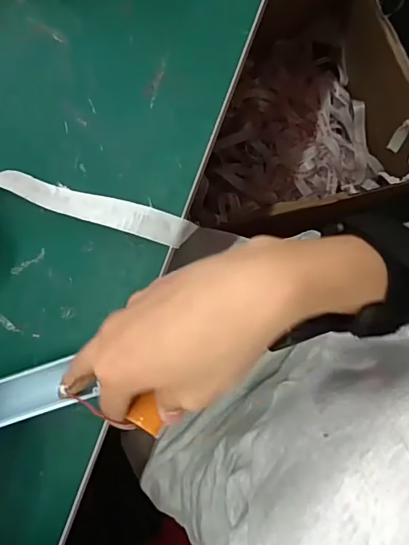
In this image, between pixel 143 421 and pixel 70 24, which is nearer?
pixel 143 421

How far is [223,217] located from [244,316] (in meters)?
0.638

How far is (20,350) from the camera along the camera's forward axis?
29.9 cm

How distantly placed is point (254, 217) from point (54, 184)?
555mm

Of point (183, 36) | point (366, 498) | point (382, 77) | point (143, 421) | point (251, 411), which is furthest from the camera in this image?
point (382, 77)

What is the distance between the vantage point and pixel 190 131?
0.292m

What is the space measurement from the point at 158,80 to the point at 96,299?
0.148m

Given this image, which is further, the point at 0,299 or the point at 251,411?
the point at 251,411

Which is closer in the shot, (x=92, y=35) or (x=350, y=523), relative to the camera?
(x=350, y=523)

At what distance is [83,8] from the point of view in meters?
0.292

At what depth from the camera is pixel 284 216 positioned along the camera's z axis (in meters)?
0.697

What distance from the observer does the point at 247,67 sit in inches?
31.92

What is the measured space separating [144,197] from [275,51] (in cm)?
70.4

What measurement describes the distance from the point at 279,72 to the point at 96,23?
633 mm

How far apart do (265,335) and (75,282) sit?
0.152m

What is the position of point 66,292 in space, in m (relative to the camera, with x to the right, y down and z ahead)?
(-0.090, 0.013, 0.298)

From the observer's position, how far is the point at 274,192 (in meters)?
0.846

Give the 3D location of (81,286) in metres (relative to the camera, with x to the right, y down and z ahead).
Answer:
(-0.080, 0.008, 0.298)

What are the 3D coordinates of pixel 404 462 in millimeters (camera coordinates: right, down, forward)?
(82, 78, 204)

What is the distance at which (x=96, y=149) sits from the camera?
0.969 ft

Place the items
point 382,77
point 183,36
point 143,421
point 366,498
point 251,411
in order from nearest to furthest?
point 366,498 → point 143,421 → point 183,36 → point 251,411 → point 382,77

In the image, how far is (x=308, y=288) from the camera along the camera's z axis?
191 mm

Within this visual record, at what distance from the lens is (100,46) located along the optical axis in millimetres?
291
